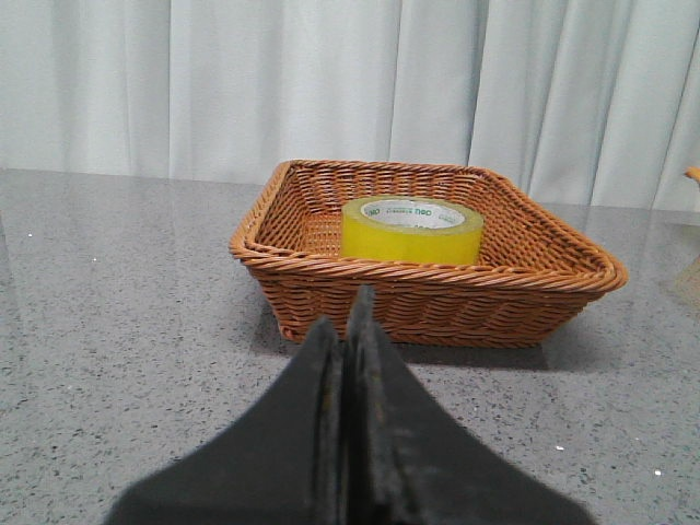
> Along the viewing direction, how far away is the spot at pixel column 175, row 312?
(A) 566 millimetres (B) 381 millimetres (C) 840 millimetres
B
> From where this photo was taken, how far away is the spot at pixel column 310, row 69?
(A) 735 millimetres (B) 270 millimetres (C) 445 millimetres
A
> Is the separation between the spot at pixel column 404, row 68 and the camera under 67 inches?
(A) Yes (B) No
A
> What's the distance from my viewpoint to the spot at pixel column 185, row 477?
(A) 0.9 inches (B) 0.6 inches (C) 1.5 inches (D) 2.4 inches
D
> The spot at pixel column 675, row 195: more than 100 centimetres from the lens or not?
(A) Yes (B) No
B
